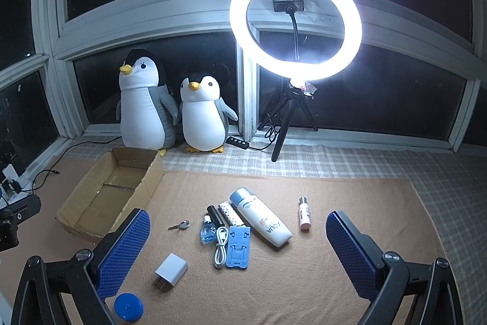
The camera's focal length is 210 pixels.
<question>If the white charger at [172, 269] and the white bottle at [248, 204] traded places, would the white bottle at [248, 204] end up to the left or right of the white charger?</question>
<answer>left</answer>
<question>Viewing this photo upside down, on which side of the white bottle at [248, 204] does the white charger appear: left or right?</question>
<answer>right</answer>
<question>In pixel coordinates with the origin at the top-left and y increasing downward, which has the larger y value: the white charger or the white bottle at [248, 204]?</question>
<answer>the white charger</answer>
